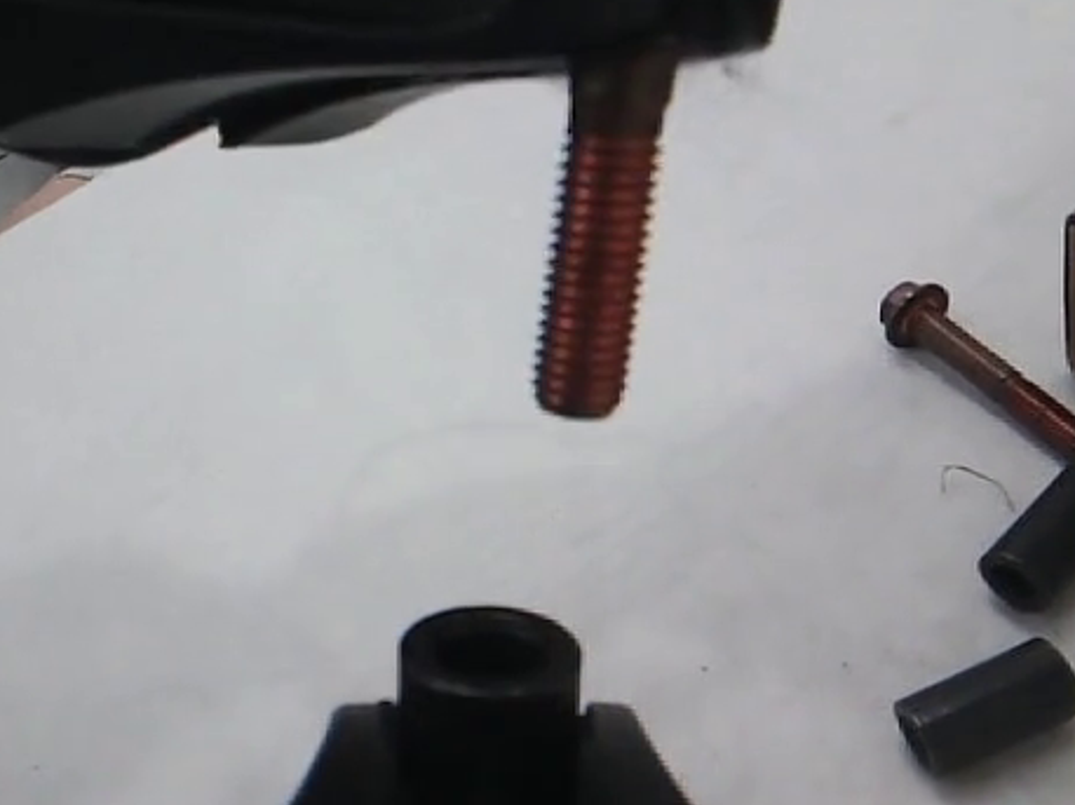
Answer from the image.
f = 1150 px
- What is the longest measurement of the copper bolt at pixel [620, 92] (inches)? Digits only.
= 1.3
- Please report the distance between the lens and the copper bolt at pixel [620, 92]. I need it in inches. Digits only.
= 3.8
